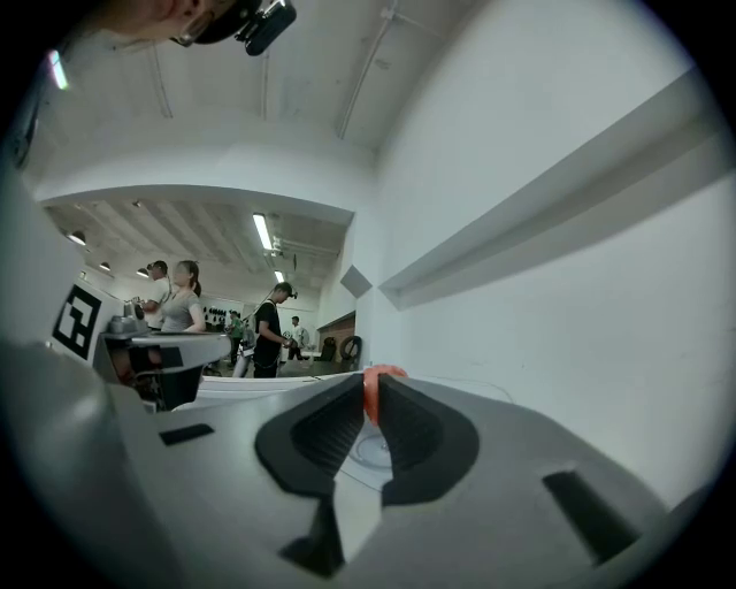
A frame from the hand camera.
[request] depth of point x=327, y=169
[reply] Depth: 136.5 cm.
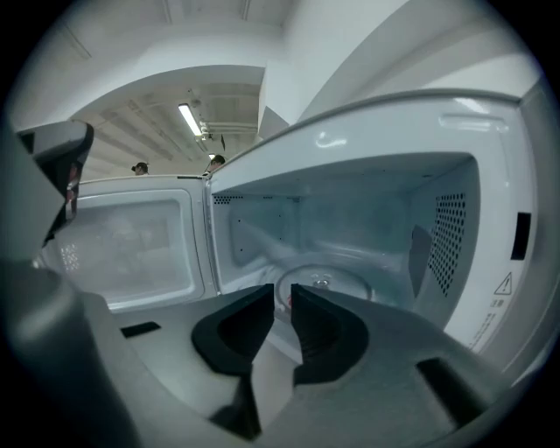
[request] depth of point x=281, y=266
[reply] Depth: 31.0 cm.
